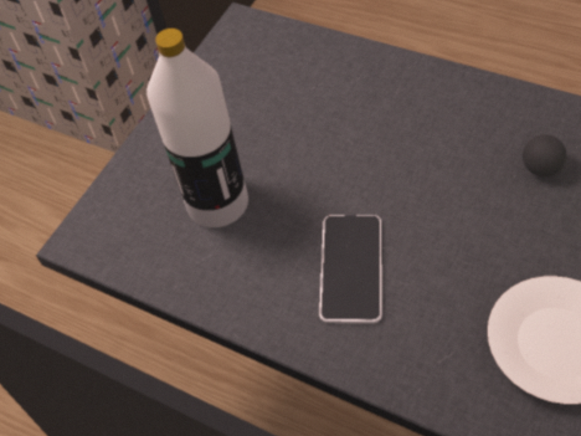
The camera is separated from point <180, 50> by 0.924 metres.
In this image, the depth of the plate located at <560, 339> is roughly 1.000 metres.
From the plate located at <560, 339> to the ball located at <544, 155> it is 0.245 metres.
